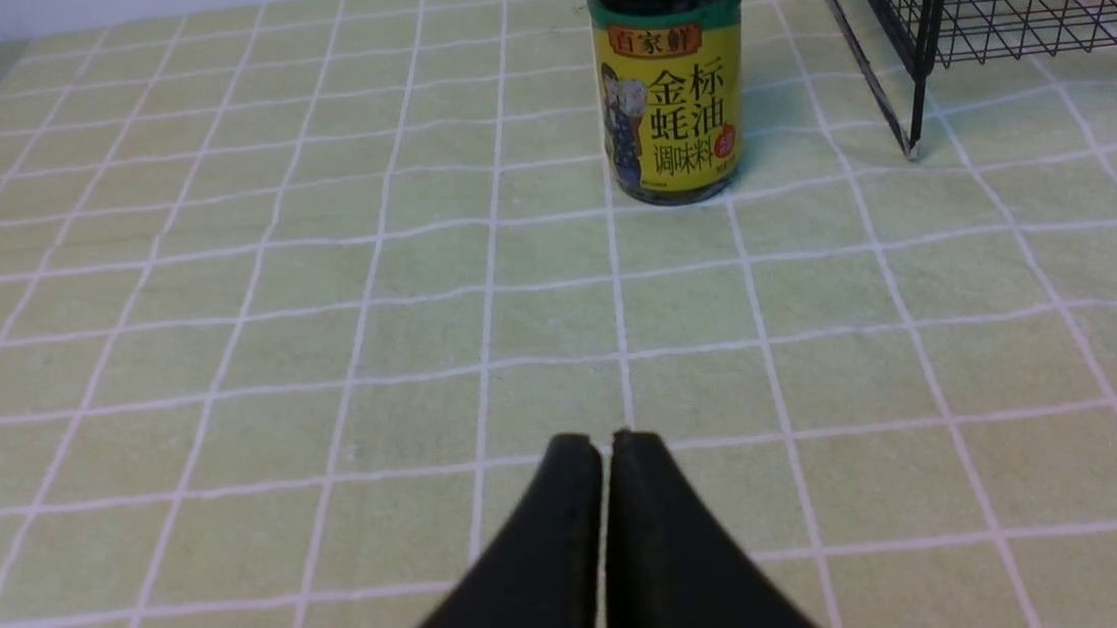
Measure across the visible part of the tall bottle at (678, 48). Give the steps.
True size ≈ 5.2 cm
Edge pixels: (595, 48), (740, 48)
Size in the image = 740 − 595 = 145 px
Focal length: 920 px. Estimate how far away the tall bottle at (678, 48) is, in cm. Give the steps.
Distance = focal length × true size / size in the image = 920 × 5.2 / 145 = 33.0 cm
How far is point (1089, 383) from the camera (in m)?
0.284
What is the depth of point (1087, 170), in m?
0.356
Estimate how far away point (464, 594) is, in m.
0.079
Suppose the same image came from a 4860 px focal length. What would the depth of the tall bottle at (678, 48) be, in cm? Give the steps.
Distance = focal length × true size / size in the image = 4860 × 5.2 / 145 = 174.3 cm
